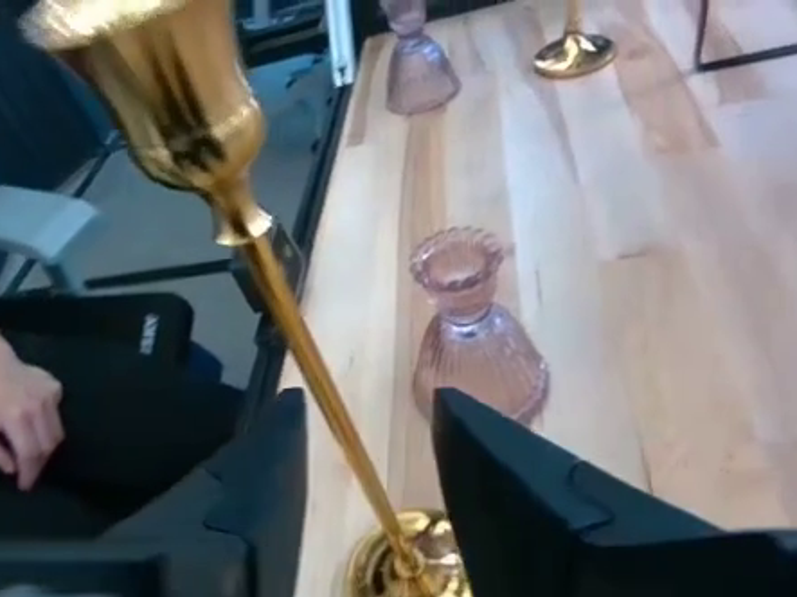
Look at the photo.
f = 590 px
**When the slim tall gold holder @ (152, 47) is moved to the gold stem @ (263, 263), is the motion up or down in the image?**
down

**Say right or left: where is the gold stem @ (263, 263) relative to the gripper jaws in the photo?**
left

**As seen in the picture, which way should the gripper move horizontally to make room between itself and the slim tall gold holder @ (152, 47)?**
right

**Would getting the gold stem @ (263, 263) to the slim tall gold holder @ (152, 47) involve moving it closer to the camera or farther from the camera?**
closer

